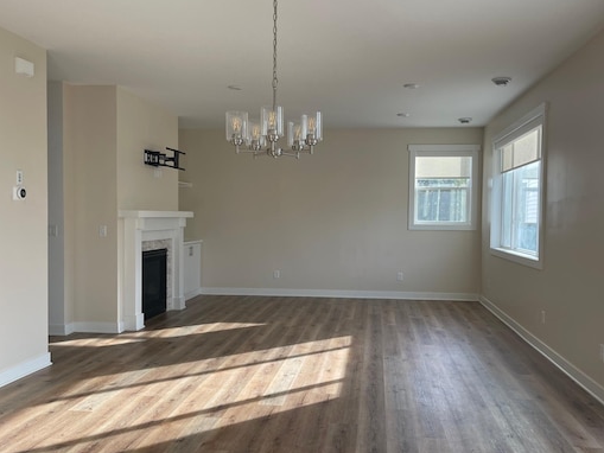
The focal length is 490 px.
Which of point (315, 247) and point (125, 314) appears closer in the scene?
point (125, 314)

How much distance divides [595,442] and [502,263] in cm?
363

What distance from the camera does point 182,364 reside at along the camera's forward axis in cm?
420

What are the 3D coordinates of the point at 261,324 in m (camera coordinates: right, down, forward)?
(-0.47, 1.14, 5.79)

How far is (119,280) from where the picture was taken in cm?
539

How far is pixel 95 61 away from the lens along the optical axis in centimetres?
445

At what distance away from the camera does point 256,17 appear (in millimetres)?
3397

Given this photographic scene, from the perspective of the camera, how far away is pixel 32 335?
406 centimetres

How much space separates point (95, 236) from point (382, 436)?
3858 millimetres

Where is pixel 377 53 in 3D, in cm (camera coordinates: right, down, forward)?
(63, -143, 408)

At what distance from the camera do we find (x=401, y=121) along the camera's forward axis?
6939 mm

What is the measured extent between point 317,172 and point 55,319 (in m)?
4.15

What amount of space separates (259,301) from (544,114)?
4524mm

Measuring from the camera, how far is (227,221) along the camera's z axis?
7.93m

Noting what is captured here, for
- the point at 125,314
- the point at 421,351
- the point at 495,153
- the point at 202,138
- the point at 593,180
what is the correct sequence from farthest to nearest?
the point at 202,138, the point at 495,153, the point at 125,314, the point at 421,351, the point at 593,180

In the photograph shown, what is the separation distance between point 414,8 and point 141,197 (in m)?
3.88

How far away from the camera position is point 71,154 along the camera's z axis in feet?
17.4

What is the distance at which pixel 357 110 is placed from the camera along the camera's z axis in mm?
6254

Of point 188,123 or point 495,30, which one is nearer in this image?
point 495,30

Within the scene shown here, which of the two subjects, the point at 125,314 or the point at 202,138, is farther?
the point at 202,138

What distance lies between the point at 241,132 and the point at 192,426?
1.86m

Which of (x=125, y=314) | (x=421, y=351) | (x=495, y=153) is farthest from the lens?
(x=495, y=153)

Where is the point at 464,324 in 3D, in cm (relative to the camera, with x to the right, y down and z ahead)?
(193, 116, 579)
